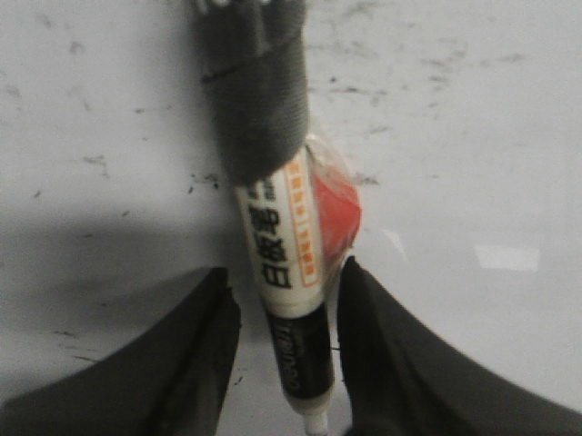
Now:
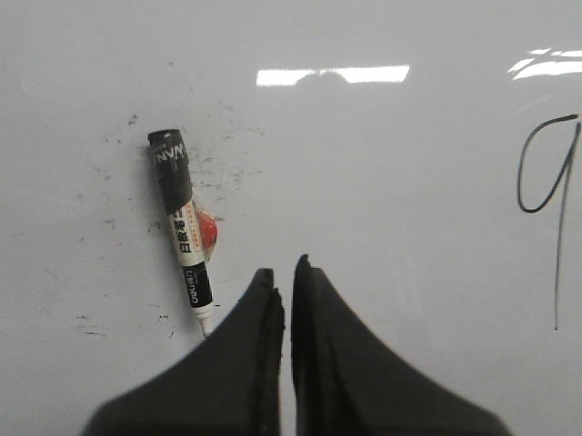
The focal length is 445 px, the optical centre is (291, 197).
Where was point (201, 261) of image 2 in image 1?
[316, 306]
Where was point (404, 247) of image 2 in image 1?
out of view
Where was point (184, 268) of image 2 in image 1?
[271, 318]
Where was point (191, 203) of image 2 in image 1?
[303, 155]
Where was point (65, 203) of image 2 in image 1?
out of view
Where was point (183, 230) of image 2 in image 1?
[274, 233]
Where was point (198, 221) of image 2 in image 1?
[319, 203]
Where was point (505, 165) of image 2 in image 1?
out of view
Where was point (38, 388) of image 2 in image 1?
out of view
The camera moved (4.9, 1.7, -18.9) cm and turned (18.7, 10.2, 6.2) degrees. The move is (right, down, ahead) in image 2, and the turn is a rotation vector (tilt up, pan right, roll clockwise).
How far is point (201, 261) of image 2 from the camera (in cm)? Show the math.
In image 1: (316, 306)
Lens distortion: small
With the camera's turn undone = (316, 306) rotated by (-18.7, -10.2, -6.2) degrees = (256, 481)
Shift in y = 481 - 261 = 220 px
Pixels from centre = 481 - 197 = 284 px
Depth = (focal length × move down - pixels from centre × move ahead) / shift = (445 × 1.7 - 284 × (-18.9)) / 220 = (756.5 - (-5367.6)) / 220 = 6124.1 / 220 = 27.8 cm
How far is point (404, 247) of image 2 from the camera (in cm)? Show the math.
In image 1: out of view, so can't triangulate
Depth by eye ≈ 32.4 cm
